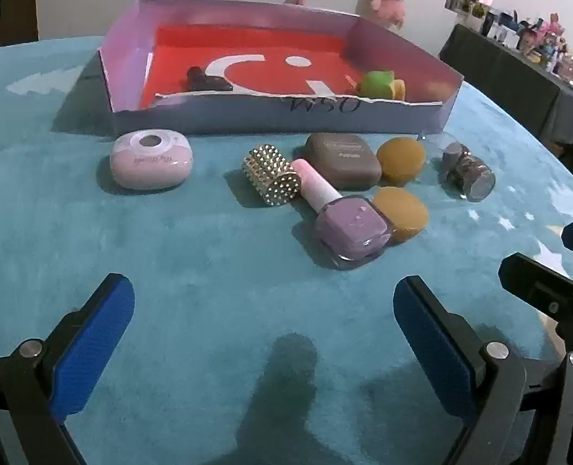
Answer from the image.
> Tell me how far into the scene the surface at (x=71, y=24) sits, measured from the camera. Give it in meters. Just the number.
0.910
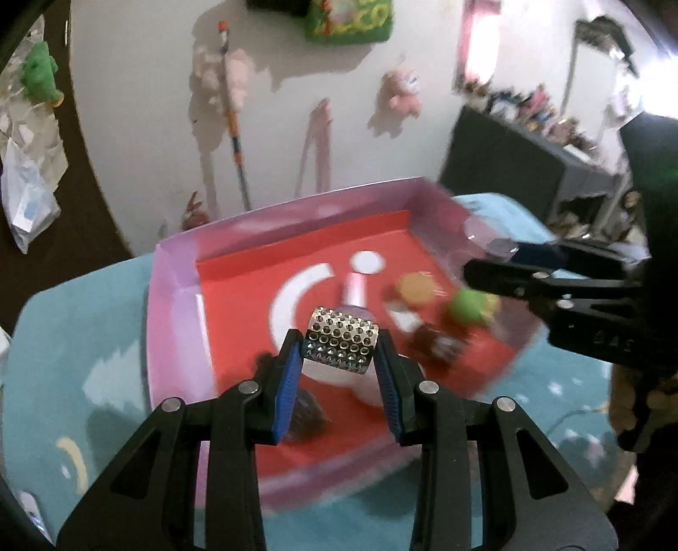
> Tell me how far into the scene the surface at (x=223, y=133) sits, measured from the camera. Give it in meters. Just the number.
0.885
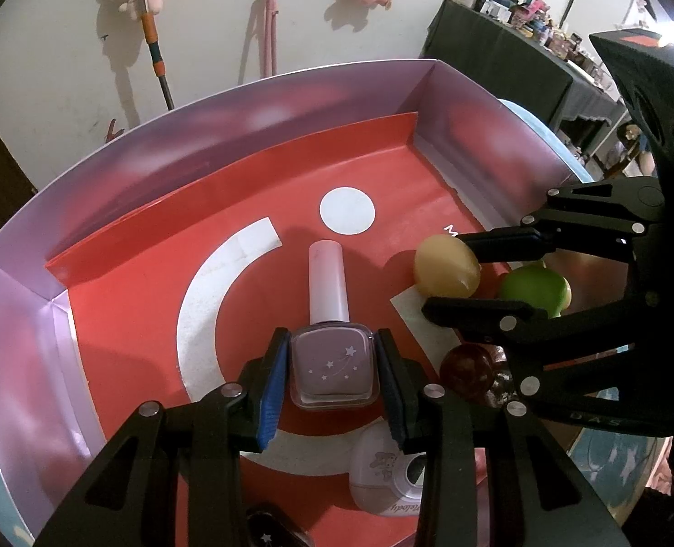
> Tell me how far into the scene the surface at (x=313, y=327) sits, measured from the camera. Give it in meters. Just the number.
0.112
